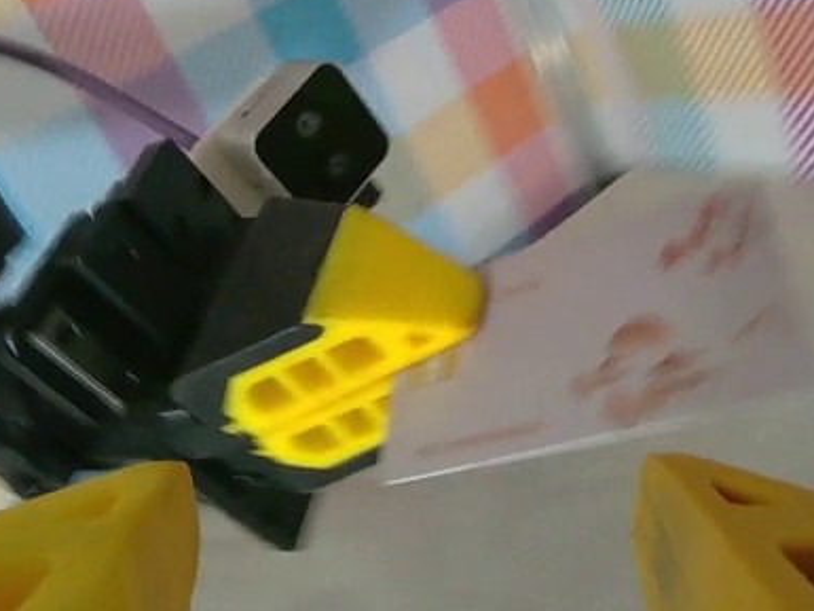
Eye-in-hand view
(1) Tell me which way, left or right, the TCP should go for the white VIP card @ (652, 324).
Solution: right
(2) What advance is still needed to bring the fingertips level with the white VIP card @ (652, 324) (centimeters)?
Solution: 6
